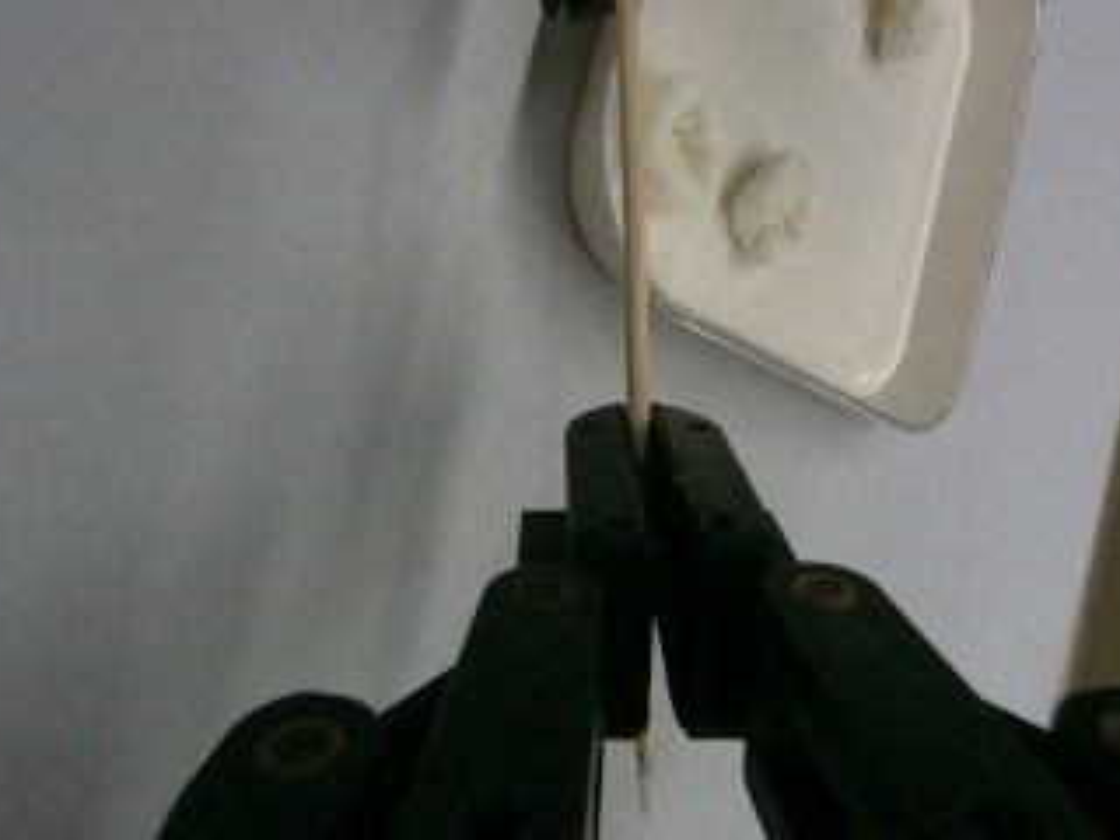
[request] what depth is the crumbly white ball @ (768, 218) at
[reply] ~0.16m
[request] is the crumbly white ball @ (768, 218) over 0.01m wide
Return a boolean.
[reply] true
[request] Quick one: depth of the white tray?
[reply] ~0.21m
